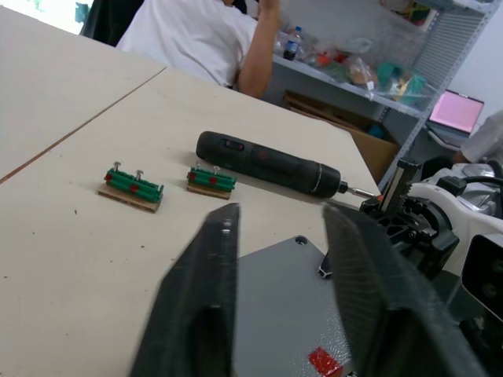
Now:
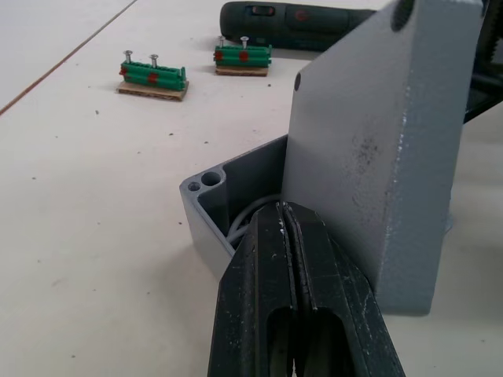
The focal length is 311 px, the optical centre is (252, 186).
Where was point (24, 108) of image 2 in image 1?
[3, 195]
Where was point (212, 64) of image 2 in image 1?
[185, 179]
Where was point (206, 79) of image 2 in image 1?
[178, 194]
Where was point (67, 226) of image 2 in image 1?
[33, 335]
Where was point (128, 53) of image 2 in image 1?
[117, 164]
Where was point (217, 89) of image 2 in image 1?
[186, 205]
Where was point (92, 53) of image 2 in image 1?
[77, 147]
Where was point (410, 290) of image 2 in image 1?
out of view
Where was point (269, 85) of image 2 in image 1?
hidden
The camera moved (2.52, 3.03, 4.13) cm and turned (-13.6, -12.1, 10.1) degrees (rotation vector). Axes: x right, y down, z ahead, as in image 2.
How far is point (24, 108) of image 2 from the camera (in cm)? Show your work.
In image 1: (3, 195)
Lens distortion: small
Without the rotation = (3, 195) rotated by (13.6, 12.1, -10.1) degrees = (94, 157)
Shift in x = 94 − 24 = 70 px
Pixels from centre = 94 − 252 = -158 px
Depth = (focal length × move right − pixels from centre × move ahead) ÷ shift = (311 × 2.52 − (-158) × 4.13) ÷ 70 = (783.72 − (-652.54)) ÷ 70 = 1436.26 ÷ 70 = 20.5 cm
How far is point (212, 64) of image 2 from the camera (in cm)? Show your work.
In image 1: (185, 179)
Lens distortion: small
Without the rotation = (185, 179) rotated by (13.6, 12.1, -10.1) degrees = (244, 111)
Shift in y = 111 − 64 = 47 px
Pixels from centre = 111 − 186 = -75 px
Depth = (focal length × move down − pixels from centre × move ahead) ÷ shift = (311 × 3.03 − (-75) × 4.13) ÷ 47 = (942.33 − (-309.75)) ÷ 47 = 1252.08 ÷ 47 = 26.6 cm
